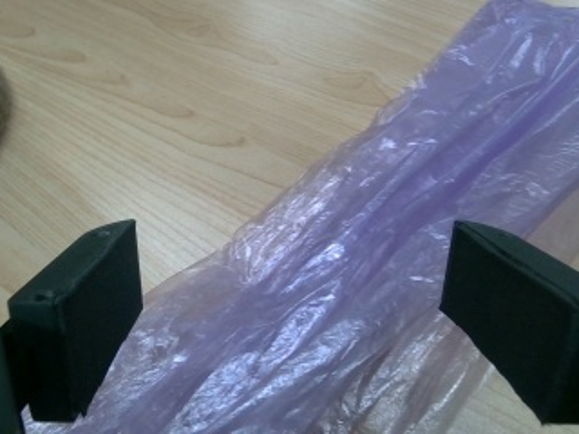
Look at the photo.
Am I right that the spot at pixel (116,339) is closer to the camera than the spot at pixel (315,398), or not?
Yep
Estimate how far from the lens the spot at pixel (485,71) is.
21.2 cm
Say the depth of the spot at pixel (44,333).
5.7 cm
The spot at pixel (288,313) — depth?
13.7 cm
